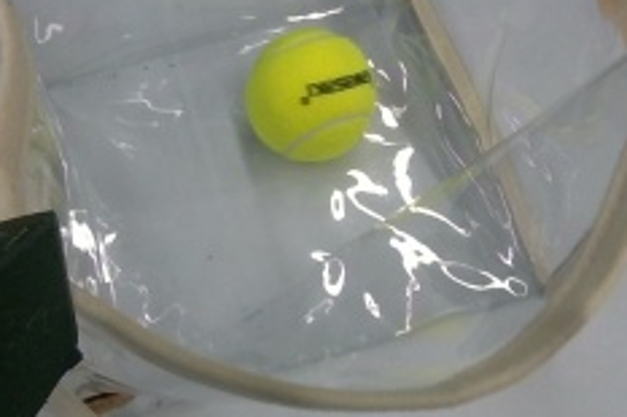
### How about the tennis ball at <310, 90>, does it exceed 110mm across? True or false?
False

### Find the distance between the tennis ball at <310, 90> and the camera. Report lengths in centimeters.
28.4cm

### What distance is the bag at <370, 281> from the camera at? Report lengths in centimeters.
30.9cm

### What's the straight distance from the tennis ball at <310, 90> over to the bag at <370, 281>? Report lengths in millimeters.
102mm

